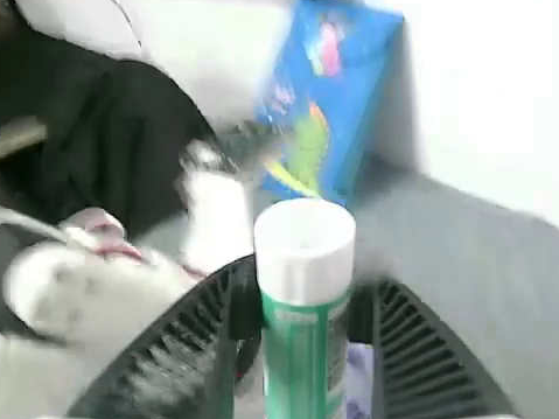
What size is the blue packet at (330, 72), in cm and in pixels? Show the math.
Real size ≈ 23.7 cm
Opposite edges: (295, 176), (354, 3)
Size in pixels = √((354 - 295)² + (176 - 3)²) = 183 px
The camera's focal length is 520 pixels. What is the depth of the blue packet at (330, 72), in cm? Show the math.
Depth = focal length × real size / size in pixels = 520 × 23.7 / 183 = 67.3 cm
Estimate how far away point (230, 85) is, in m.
1.12
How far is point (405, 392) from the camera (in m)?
0.09
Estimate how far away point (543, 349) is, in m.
0.46
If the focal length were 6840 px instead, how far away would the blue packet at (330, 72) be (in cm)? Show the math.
Depth = focal length × real size / size in pixels = 6840 × 23.7 / 183 = 885.8 cm
